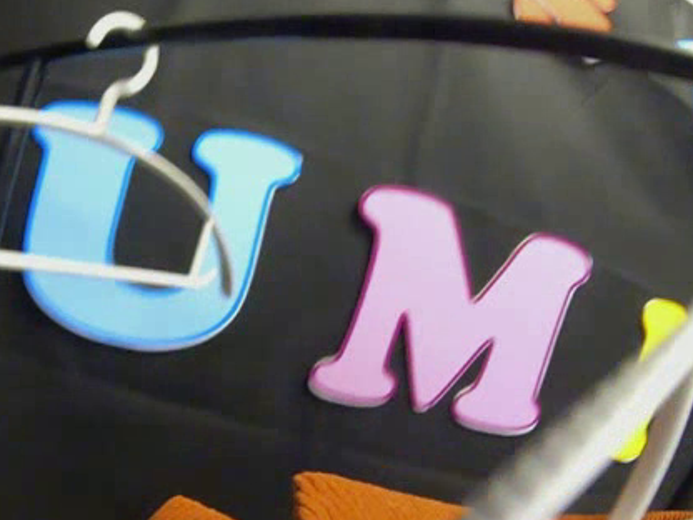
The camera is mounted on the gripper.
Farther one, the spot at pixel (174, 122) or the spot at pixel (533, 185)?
Comparing the spot at pixel (533, 185) and the spot at pixel (174, 122), the more distant object is the spot at pixel (533, 185).
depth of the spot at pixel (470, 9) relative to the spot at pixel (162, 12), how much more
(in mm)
The range offset of the spot at pixel (470, 9) beyond the spot at pixel (162, 12) is 104 mm.
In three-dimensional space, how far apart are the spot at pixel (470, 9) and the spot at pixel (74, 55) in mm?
Taking depth into account, the spot at pixel (470, 9) and the spot at pixel (74, 55) are 598 mm apart.
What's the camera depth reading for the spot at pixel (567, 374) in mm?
The distance from the camera to the spot at pixel (567, 374) is 706 mm.
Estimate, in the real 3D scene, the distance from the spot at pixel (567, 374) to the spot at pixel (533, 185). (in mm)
Going straight from the spot at pixel (567, 374) to the spot at pixel (533, 185) covers 288 mm.
